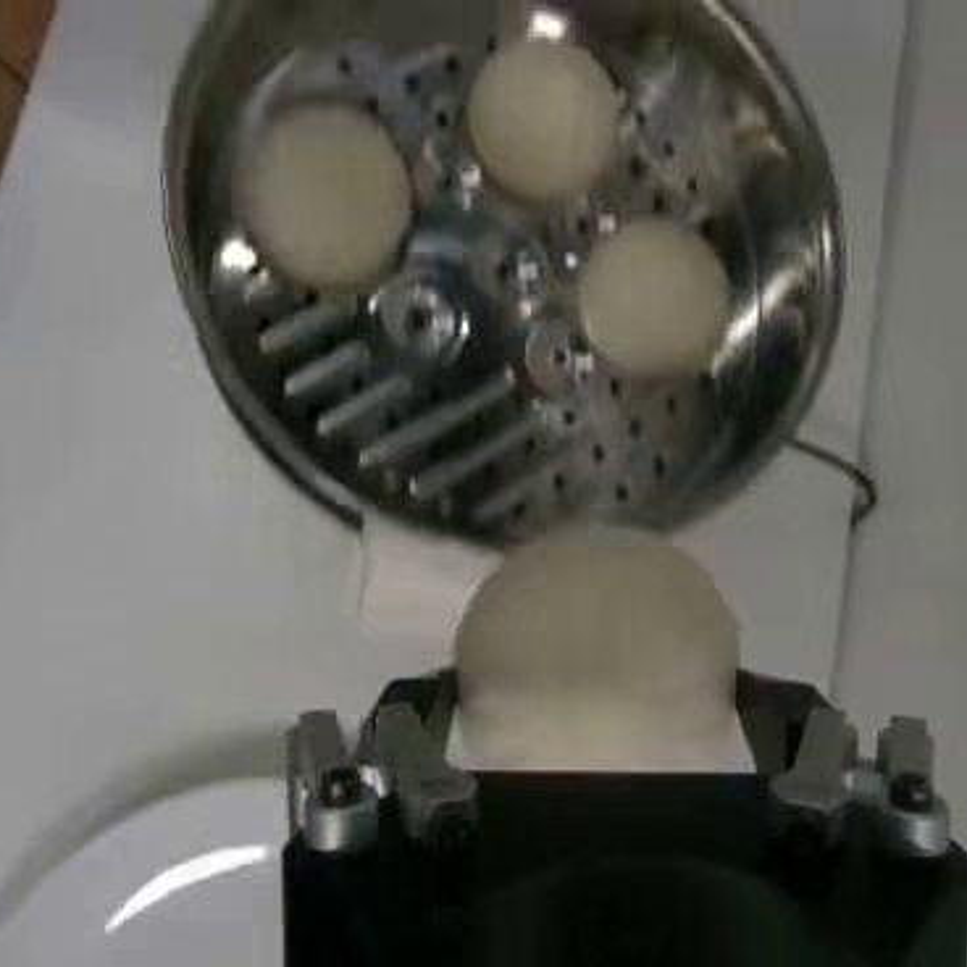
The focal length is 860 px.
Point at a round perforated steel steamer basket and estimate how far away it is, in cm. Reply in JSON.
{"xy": [427, 390], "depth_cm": 41.0}
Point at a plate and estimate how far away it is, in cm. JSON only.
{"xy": [164, 894], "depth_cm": 46.9}
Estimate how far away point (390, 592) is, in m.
0.340
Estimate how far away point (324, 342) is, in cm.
40.0
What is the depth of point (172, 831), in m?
0.466
